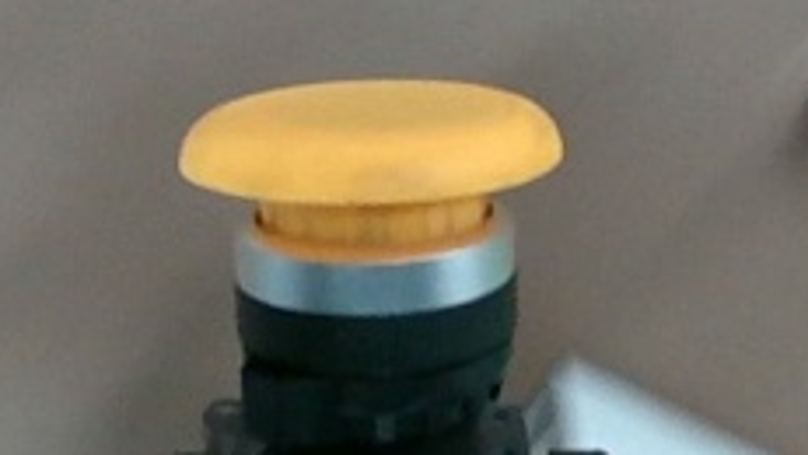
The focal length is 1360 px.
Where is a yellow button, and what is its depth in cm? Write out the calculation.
Pixel: (369, 138)
Opposite edges: (180, 166), (554, 166)
Apparent span = 554 − 180 = 374 px
Actual span ≈ 4.0 cm
Distance = focal length × actual span / apparent span = 1360 × 4.0 / 374 = 14.5 cm
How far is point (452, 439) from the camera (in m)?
0.144
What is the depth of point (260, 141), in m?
0.143
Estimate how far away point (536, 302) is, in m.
0.495
